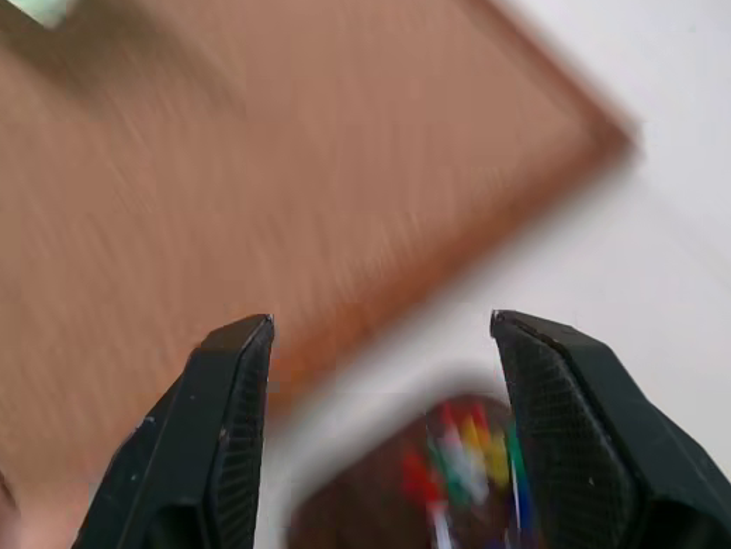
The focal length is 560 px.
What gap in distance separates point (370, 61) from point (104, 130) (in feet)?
0.364

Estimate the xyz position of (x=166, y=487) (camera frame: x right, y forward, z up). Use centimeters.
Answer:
(-2.2, 5.9, -2.4)

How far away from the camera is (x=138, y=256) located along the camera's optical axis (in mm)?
162

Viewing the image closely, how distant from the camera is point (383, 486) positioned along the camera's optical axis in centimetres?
15.6

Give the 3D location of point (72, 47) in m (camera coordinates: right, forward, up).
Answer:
(-0.103, 0.187, 0.080)

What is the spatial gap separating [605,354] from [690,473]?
0.77 inches

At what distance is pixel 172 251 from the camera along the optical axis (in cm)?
16.6

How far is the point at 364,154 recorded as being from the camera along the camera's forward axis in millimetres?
207

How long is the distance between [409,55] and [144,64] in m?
0.110

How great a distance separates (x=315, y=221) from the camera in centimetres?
18.7

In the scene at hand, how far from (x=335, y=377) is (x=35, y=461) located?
0.083m

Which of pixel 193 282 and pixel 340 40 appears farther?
pixel 340 40

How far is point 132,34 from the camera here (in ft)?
0.647

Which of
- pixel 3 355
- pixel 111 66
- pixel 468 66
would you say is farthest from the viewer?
pixel 468 66

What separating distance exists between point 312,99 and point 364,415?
0.119 metres

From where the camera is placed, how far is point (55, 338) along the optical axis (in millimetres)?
145

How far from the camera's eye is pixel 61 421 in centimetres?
13.7

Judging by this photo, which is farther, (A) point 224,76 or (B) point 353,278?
(A) point 224,76

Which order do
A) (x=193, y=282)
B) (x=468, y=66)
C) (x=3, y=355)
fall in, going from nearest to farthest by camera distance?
(x=3, y=355)
(x=193, y=282)
(x=468, y=66)

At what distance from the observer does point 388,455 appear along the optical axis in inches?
6.31

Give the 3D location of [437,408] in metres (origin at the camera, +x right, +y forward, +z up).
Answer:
(0.022, 0.170, -0.041)

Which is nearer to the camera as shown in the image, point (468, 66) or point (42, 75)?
point (42, 75)
